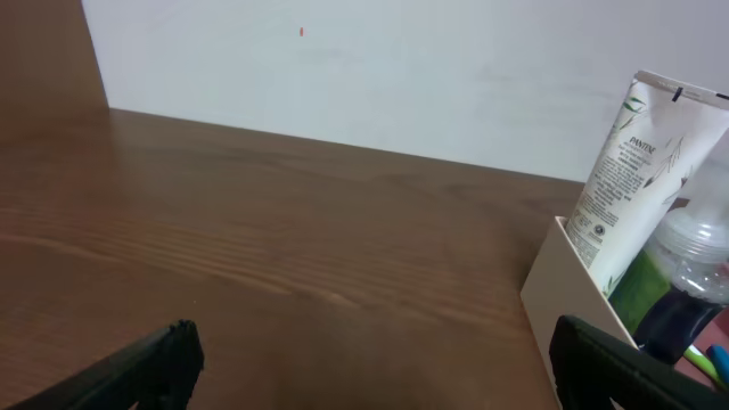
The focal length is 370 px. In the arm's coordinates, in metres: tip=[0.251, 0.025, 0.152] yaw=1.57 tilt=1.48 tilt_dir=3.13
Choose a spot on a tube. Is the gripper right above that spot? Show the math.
Tube: pixel (672, 121)
Where the gripper would land: below the image
Offset right in the image ≈ 0.185 m
Offset up in the image ≈ 0.157 m
Image right, in the arm's axes = (cos(yaw), sin(yaw)) = (cos(1.57), sin(1.57)) = (0.001, 1.000)
Image up, in the arm's axes = (-sin(yaw), cos(yaw)) = (-1.000, 0.001)
Move = offset right * image right + offset up * image up = 0.185 * (0.001, 1.000) + 0.157 * (-1.000, 0.001) = (-0.157, 0.185) m
New position = tip + move = (0.251, 0.025) + (-0.157, 0.185) = (0.094, 0.210) m
Distance to move = sqrt((-0.157)^2 + 0.185^2) = 0.243 m
Lined up (within 0.02 m)? 0.243 >= 0.02, so no
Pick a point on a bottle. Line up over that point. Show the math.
Bottle: pixel (669, 296)
Where the gripper would land: below the image
Offset right in the image ≈ 0.217 m
Offset up in the image ≈ 0.119 m
Image right, in the arm's axes = (cos(yaw), sin(yaw)) = (cos(1.57), sin(1.57)) = (0.001, 1.000)
Image up, in the arm's axes = (-sin(yaw), cos(yaw)) = (-1.000, 0.001)
Move = offset right * image right + offset up * image up = 0.217 * (0.001, 1.000) + 0.119 * (-1.000, 0.001) = (-0.119, 0.217) m
New position = tip + move = (0.251, 0.025) + (-0.119, 0.217) = (0.132, 0.242) m
Distance to move = sqrt((-0.119)^2 + 0.217^2) = 0.247 m
Lined up already (within 0.02 m)? 0.247 >= 0.02, so no
